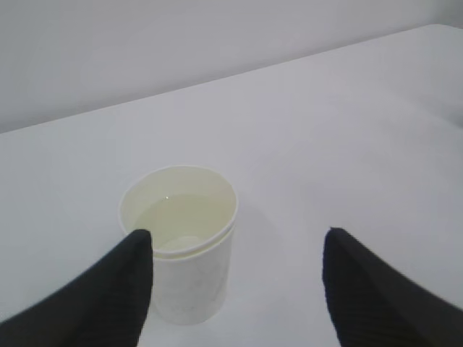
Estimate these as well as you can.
How far apart are the fingertips and the cup @ column 181, row 253?
=> roughly 6.8 cm
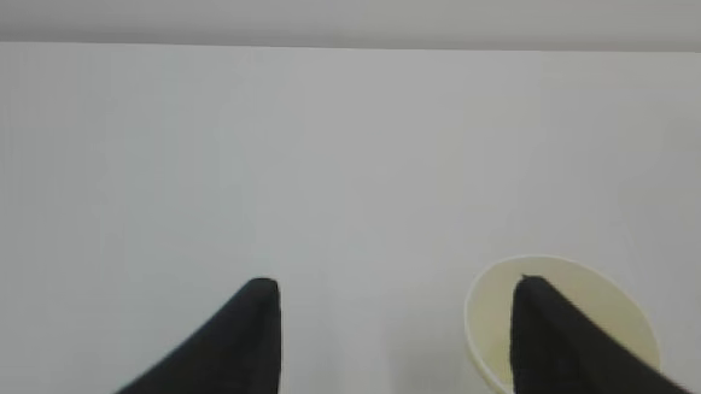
How far apart are the fingertips and the paper cup @ column 593, row 299?
=> roughly 14.8 cm
